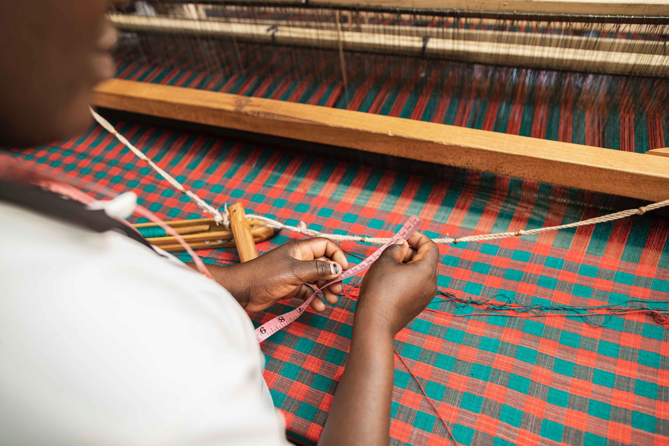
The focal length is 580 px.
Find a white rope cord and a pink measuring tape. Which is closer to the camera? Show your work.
White rope cord: pixel (164, 174), depth ≈ 76.2 cm
Pink measuring tape: pixel (348, 273), depth ≈ 64.1 cm
Depths: 64.1 < 76.2
Closer: pink measuring tape
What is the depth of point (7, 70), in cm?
35.0
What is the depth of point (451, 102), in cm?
86.0
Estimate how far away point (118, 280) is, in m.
0.352
